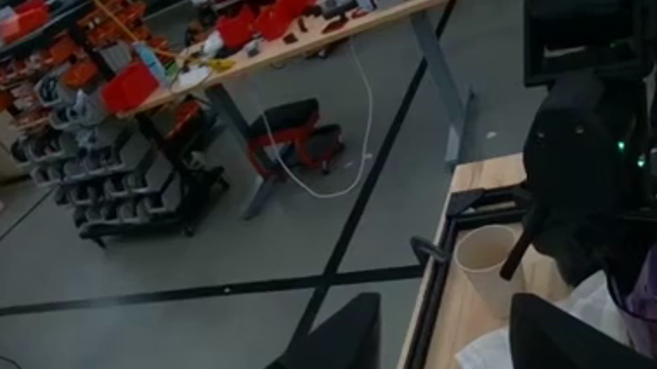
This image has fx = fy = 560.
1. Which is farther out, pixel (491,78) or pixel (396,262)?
pixel (491,78)
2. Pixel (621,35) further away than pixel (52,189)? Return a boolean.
False
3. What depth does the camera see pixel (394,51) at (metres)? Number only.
4.51
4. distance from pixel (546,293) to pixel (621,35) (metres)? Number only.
0.45
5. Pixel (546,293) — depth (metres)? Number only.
0.72
